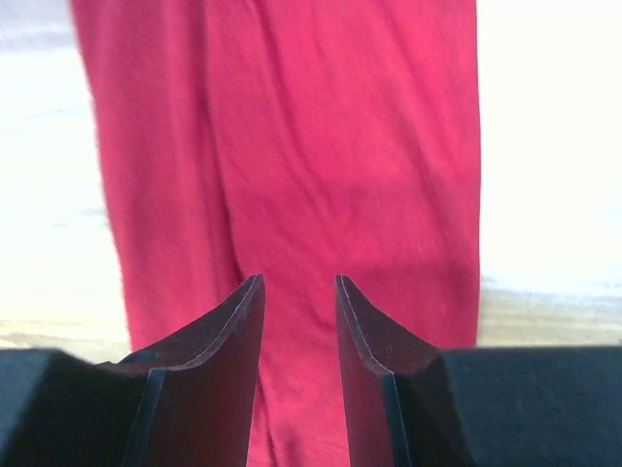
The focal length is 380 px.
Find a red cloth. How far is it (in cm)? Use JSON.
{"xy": [293, 140], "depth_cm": 21.2}
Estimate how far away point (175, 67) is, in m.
0.220
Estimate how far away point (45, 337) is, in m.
0.282
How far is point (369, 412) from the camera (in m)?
0.063
